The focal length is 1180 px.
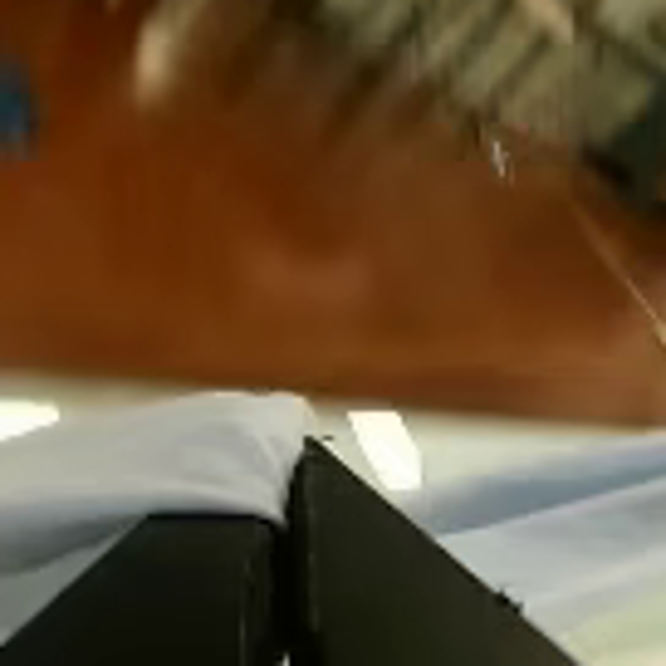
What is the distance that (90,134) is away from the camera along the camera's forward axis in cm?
105.6

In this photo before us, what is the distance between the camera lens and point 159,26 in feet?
4.32

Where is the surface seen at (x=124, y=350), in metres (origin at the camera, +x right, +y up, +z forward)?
(-0.156, -0.013, 0.879)

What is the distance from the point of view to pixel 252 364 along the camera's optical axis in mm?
984

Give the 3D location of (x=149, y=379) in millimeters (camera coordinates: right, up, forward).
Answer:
(-136, -35, 873)

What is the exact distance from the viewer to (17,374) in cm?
77.9

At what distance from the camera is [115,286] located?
3.034 ft

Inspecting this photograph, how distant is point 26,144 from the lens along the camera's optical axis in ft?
3.19

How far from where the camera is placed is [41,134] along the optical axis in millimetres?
1000

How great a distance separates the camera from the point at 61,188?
965 mm

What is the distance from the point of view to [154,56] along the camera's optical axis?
1.26m
